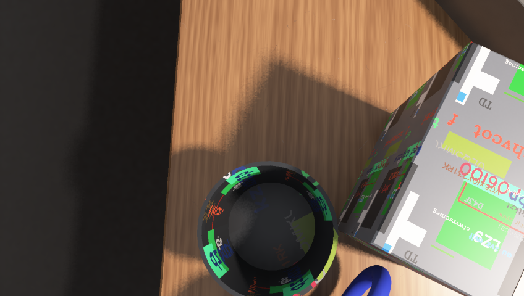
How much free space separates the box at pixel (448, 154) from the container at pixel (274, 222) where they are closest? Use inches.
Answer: 0.2
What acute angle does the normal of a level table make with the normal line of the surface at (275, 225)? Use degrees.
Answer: 0
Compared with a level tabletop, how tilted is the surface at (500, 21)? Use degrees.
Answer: 90
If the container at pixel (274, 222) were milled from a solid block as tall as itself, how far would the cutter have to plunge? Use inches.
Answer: 2.7
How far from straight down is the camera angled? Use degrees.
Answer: 9
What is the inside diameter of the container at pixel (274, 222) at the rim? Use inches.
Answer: 2.8
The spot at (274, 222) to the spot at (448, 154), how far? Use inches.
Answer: 5.7
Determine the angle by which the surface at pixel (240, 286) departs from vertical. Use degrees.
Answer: 4
